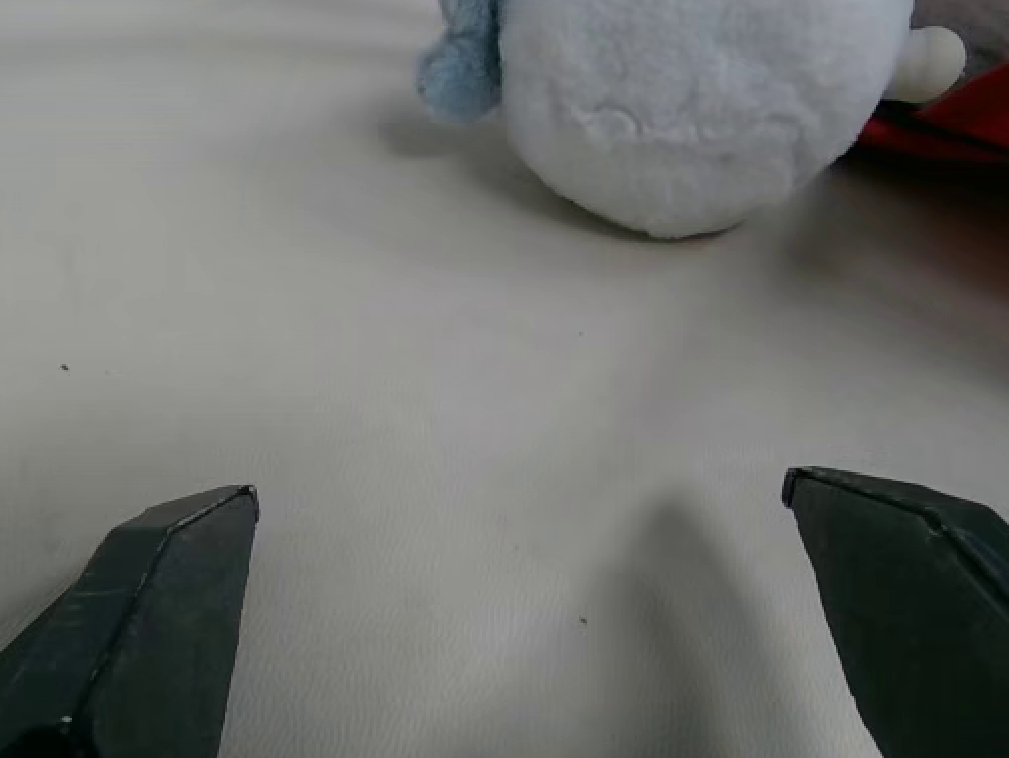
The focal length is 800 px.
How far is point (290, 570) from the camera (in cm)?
11.0
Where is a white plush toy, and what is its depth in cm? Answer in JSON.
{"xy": [684, 61], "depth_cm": 13.7}
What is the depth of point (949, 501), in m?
0.079
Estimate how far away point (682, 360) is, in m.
0.150
